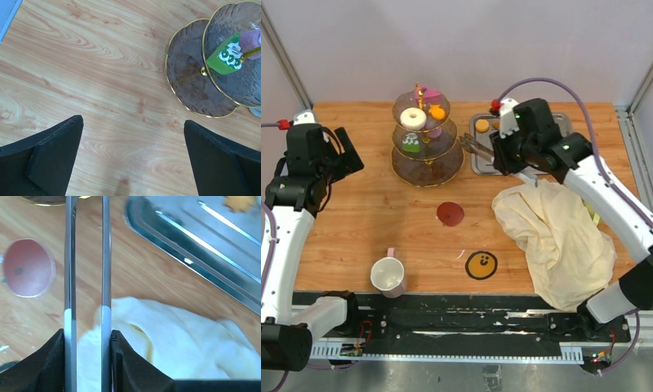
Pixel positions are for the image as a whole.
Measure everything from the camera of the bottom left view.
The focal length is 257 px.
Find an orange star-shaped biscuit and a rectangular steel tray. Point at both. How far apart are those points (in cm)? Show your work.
Orange star-shaped biscuit: at (240, 197), depth ≈ 36.1 cm
Rectangular steel tray: at (231, 262), depth ≈ 37.3 cm
Gap across the image ≈ 9.2 cm
Depth gap = 37.3 − 36.1 = 1.2 cm
Straight-line distance = √(gap across the image² + depth gap²) = √(9.2² + 1.2²) = 9.3 cm
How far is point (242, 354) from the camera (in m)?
0.34
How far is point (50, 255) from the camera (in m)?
0.38
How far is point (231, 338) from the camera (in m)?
0.32
